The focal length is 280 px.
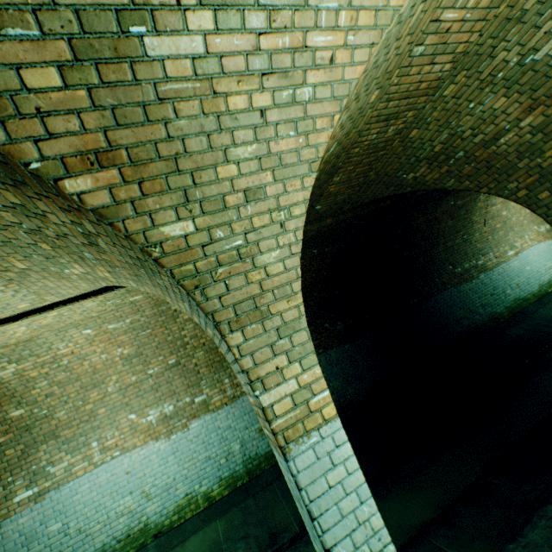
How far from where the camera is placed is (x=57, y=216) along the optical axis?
6.09 feet

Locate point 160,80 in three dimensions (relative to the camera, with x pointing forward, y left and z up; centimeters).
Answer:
(146, 61, 103)

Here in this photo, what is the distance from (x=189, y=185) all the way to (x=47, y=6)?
91cm

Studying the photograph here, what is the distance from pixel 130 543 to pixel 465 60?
904 cm

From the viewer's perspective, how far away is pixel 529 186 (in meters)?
4.05

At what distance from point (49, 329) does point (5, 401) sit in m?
2.01

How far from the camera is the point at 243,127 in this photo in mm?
1760

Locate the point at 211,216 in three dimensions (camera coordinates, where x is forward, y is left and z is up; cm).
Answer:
(185, 43, 40)

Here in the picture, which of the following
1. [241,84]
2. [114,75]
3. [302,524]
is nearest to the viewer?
[114,75]

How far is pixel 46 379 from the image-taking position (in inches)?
205

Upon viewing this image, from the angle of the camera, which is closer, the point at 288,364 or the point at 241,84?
the point at 241,84

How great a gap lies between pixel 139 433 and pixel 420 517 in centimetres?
527

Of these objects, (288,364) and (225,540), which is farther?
(225,540)

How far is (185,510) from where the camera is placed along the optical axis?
18.2ft

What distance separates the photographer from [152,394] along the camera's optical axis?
6016mm

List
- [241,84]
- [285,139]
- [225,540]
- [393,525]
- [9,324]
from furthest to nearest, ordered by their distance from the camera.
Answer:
[225,540] > [393,525] > [9,324] > [285,139] > [241,84]

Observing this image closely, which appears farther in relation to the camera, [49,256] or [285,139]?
[49,256]

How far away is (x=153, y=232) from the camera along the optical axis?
1724 millimetres

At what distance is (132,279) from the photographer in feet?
8.95

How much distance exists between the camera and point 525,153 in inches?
150

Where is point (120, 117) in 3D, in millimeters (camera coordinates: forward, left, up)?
(1460, 824, 837)

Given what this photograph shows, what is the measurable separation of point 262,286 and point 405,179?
13.0ft

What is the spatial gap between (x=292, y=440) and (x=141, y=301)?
428 centimetres
